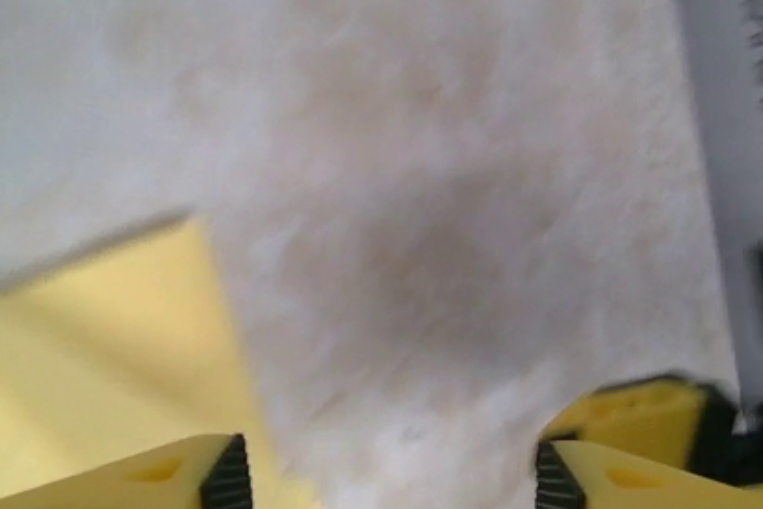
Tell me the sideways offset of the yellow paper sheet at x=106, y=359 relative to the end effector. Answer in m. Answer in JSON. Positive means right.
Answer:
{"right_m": -0.082}
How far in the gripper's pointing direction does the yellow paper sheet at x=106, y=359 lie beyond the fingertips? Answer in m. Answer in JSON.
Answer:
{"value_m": 0.098}
